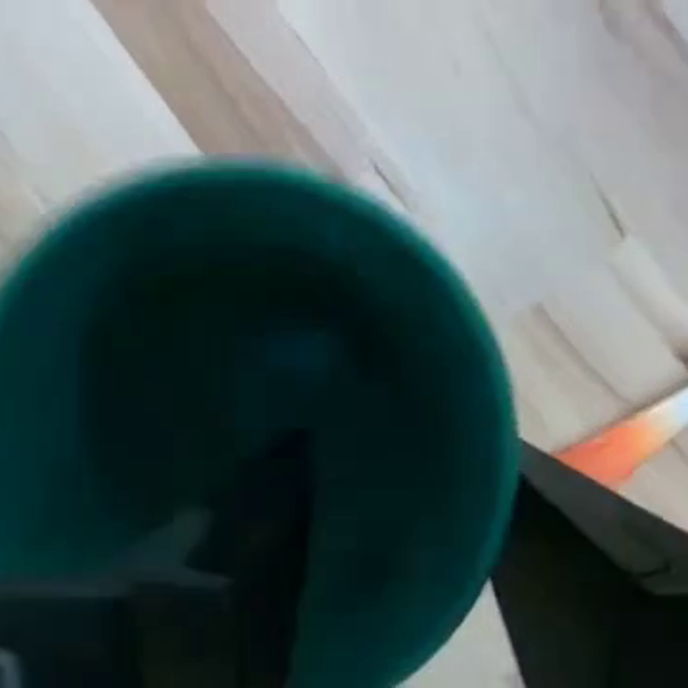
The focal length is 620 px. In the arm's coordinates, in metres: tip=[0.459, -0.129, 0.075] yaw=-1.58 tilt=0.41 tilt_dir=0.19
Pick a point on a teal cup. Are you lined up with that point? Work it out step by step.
Teal cup: pixel (232, 312)
Spot straight below the gripper: (392, 421)
Error right in the picture: about -0.036 m
Error up in the picture: about 0.028 m
Picture right, in the arm's axes = (cos(yaw), sin(yaw)) = (cos(-1.58), sin(-1.58)) = (-0.009, -1.000)
Picture up, in the arm's axes = (-sin(yaw), cos(yaw)) = (1.000, -0.009)
Move = error right * picture right + error up * picture up = -0.036 * (-0.009, -1.000) + 0.028 * (1.000, -0.009) = (0.028, 0.036) m
Target = tip + move = (0.459, -0.129) + (0.028, 0.036) = (0.487, -0.093) m
Length of the move = sqrt(0.028^2 + 0.036^2) = 0.046 m
Lined up (within 0.02 m)? 0.046 >= 0.02, so no
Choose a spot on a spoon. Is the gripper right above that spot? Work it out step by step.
Spoon: pixel (604, 457)
Spot straight below the gripper: (392, 421)
Error right in the picture: about 0.062 m
Error up in the picture: about -0.010 m
Picture right, in the arm's axes = (cos(yaw), sin(yaw)) = (cos(-1.58), sin(-1.58)) = (-0.009, -1.000)
Picture up, in the arm's axes = (-sin(yaw), cos(yaw)) = (1.000, -0.009)
Move = error right * picture right + error up * picture up = 0.062 * (-0.009, -1.000) + (-0.010) * (1.000, -0.009) = (-0.011, -0.062) m
Target = tip + move = (0.459, -0.129) + (-0.011, -0.062) = (0.448, -0.191) m
Length of the move = sqrt((-0.011)^2 + (-0.062)^2) = 0.063 m
Lined up (within 0.02 m)? 0.063 >= 0.02, so no
